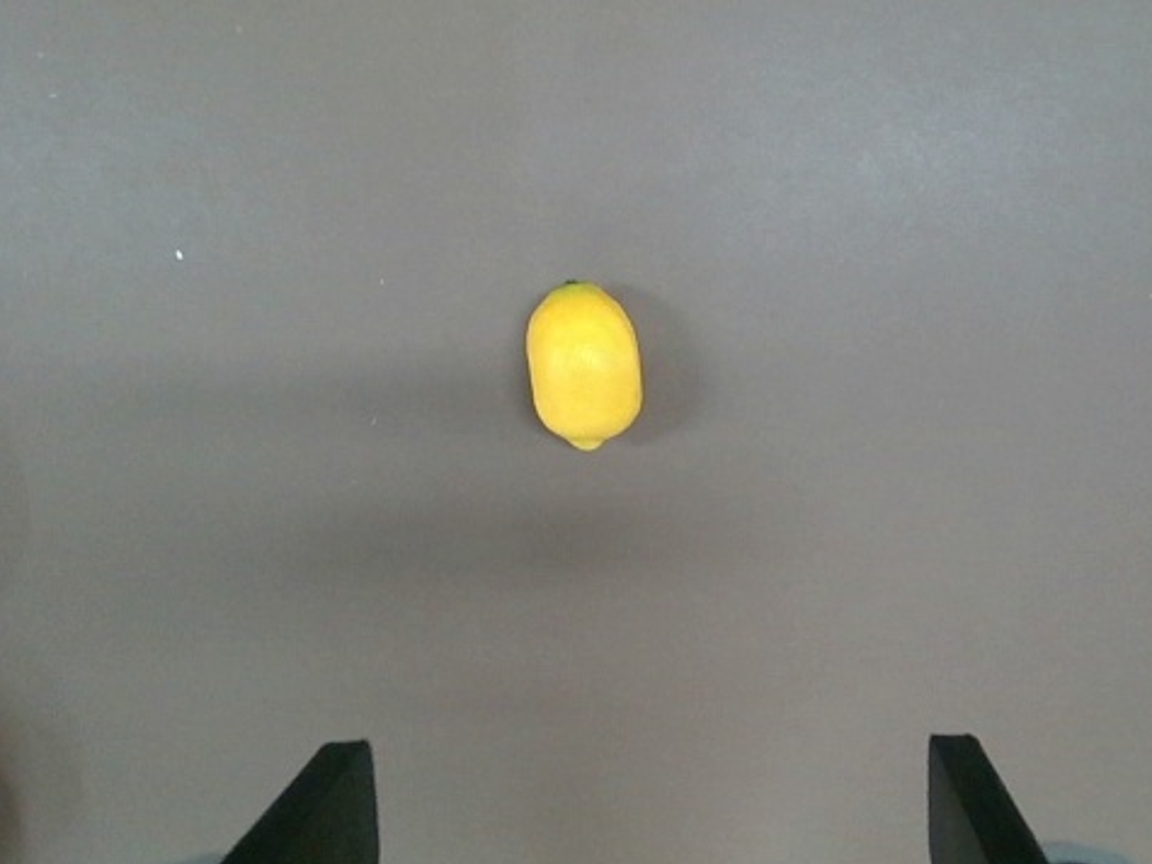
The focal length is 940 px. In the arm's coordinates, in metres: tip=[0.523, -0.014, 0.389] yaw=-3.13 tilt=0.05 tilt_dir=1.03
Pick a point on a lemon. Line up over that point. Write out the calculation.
Lemon: at (580, 345)
Spot straight below the gripper: (707, 404)
Error right in the image ≈ -0.065 m
Error up in the image ≈ 0.041 m
Image right, in the arm's axes = (cos(yaw), sin(yaw)) = (cos(-3.13), sin(-3.13)) = (-1.000, -0.012)
Image up, in the arm's axes = (-sin(yaw), cos(yaw)) = (0.012, -1.000)
Move = error right × image right + error up × image up = -0.065 × (-1.000, -0.012) + 0.041 × (0.012, -1.000) = (0.065, -0.040) m
Goal = tip + move = (0.523, -0.014) + (0.065, -0.040) = (0.588, -0.054) m
Length of the move = √(0.065² + (-0.040)²) = 0.076 m
Already lined up (within 0.02 m)? 0.076 ≥ 0.02, so no
